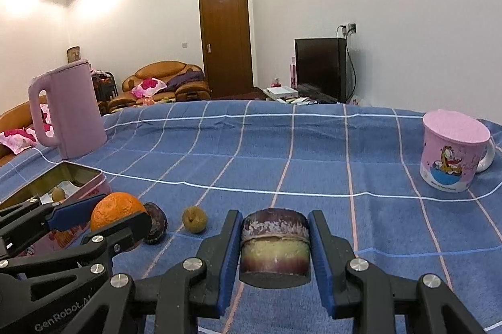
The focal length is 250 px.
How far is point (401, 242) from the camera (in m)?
0.204
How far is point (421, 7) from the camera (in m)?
0.884
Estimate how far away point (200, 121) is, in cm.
46.1
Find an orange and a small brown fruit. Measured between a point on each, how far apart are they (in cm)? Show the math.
Orange: at (115, 208), depth ≈ 14.1 cm
Small brown fruit: at (195, 218), depth ≈ 23.2 cm
Gap across the image ≈ 4.0 cm
Depth gap = 23.2 - 14.1 = 9.1 cm
Total distance = √(gap across the image² + depth gap²) = √(4.0² + 9.1²) = 9.9 cm
